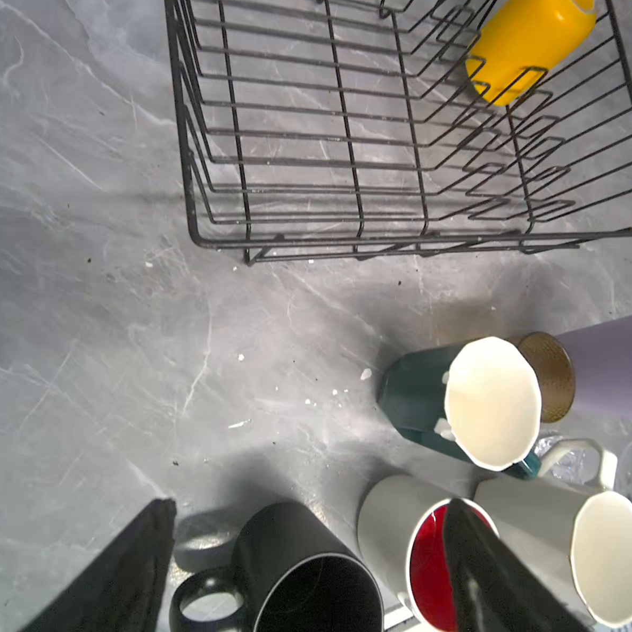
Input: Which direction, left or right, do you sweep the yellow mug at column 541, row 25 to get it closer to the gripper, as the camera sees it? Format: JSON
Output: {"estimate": "left"}
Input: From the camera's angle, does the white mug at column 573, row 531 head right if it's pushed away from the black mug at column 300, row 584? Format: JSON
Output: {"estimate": "yes"}
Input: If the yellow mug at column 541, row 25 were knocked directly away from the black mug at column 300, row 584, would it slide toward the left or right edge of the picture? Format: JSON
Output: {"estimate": "right"}
